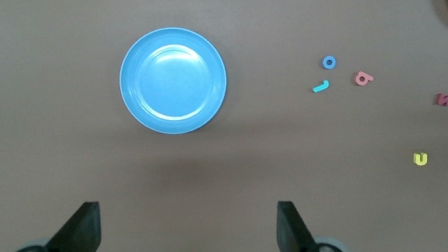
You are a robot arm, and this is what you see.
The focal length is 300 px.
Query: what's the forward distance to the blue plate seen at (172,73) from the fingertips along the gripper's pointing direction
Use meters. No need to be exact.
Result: About 0.42 meters along the axis.
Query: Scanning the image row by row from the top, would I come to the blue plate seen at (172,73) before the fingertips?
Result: Yes.
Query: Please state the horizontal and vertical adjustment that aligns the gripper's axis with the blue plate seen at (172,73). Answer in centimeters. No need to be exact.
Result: Go 6 centimeters left and 7 centimeters up.
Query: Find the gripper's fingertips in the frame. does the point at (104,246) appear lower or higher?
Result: The point at (104,246) is lower in the frame.
